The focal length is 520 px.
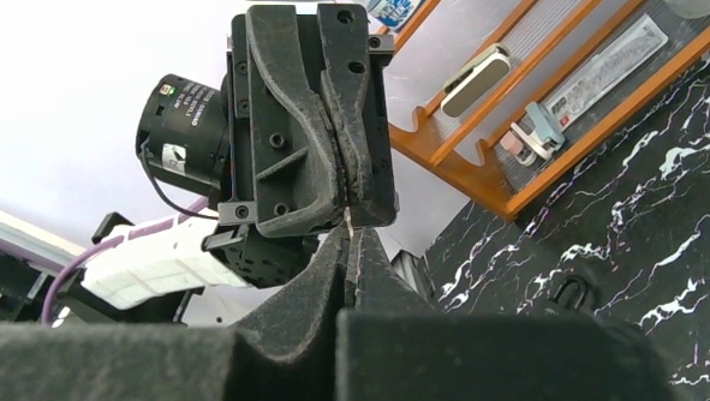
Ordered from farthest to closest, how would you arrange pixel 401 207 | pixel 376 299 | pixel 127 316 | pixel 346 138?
pixel 401 207
pixel 127 316
pixel 346 138
pixel 376 299

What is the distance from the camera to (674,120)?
558 millimetres

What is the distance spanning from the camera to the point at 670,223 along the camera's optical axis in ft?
1.649

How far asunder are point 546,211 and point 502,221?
0.078 metres

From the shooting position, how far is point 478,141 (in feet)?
2.718

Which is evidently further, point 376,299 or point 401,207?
point 401,207

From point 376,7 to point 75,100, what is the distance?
0.476 metres

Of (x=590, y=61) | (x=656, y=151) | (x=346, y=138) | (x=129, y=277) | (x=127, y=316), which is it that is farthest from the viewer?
(x=590, y=61)

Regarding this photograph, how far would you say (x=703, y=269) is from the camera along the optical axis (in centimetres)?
45.3

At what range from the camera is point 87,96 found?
756mm

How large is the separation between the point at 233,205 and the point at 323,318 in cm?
16.0

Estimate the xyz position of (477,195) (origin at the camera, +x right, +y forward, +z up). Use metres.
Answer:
(0.165, 0.691, 0.007)

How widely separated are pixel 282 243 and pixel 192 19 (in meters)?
0.504

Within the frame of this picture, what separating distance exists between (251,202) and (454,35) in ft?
1.872

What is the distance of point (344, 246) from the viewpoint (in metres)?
0.124

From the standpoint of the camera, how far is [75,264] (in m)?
0.482

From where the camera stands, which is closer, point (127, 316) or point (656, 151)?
point (127, 316)

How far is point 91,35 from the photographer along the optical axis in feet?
2.352

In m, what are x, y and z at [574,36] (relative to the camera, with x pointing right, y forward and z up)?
(0.323, 0.736, 0.240)

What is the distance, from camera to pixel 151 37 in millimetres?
722

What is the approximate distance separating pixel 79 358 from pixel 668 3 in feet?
2.392

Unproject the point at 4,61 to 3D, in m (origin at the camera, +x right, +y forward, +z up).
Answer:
(-0.484, 0.729, 0.192)

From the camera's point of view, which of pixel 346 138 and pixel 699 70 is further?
pixel 699 70
